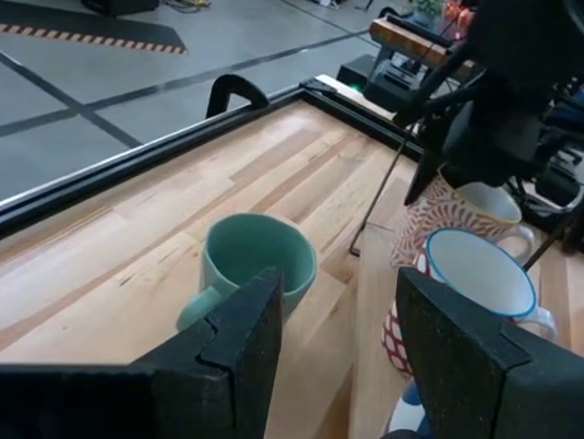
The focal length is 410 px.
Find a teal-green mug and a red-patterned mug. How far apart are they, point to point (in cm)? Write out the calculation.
Teal-green mug: pixel (253, 243), depth ~ 35.8 cm
Red-patterned mug: pixel (475, 206), depth ~ 32.7 cm
Difference across the image ~ 18.5 cm
Depth difference = 35.8 - 32.7 = 3.1 cm
Straight-line distance = sqrt(difference across the image**2 + depth difference**2) = sqrt(18.5**2 + 3.1**2) = 18.8 cm
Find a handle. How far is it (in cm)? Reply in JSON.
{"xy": [540, 316], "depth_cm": 28.9}
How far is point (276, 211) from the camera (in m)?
0.519
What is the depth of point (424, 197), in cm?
36.1
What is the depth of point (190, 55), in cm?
307.2
